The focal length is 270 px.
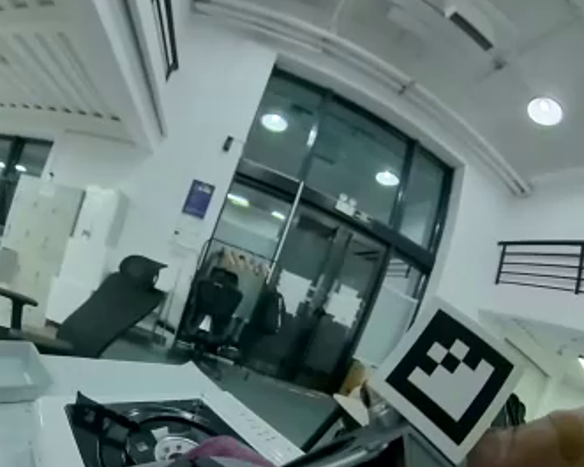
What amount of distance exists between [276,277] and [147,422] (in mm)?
3512

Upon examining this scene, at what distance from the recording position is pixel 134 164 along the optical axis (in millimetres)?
3081

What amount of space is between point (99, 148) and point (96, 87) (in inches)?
33.61

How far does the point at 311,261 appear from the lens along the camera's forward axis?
13.107ft

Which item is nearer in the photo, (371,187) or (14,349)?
(14,349)

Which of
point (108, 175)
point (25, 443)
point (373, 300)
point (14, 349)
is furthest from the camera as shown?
point (373, 300)

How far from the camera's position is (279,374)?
3.54 meters

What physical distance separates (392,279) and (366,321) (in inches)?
34.08

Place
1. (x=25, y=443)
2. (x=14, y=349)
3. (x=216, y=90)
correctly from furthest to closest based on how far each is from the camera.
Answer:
(x=216, y=90) → (x=14, y=349) → (x=25, y=443)

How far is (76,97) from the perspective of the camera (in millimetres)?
2564

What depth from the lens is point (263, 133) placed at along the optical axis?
13.311 ft

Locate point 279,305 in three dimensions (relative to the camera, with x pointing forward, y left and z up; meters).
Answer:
(3.357, 0.128, -0.893)

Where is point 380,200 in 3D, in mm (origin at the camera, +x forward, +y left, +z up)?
(4669, -1413, 562)

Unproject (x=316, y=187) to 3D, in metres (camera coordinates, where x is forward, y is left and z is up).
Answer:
(4.215, -0.364, 0.666)

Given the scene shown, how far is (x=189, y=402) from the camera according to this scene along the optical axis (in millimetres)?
313

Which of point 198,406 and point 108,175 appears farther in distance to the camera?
point 108,175

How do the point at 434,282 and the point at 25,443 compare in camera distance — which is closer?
the point at 25,443

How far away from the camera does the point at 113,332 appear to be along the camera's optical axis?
0.92m

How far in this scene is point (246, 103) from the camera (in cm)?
378.8

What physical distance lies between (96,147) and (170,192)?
118.5 cm

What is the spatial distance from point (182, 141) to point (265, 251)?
1795 mm

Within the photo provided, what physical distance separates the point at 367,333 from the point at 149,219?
11.941 ft

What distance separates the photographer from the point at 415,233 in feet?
16.07
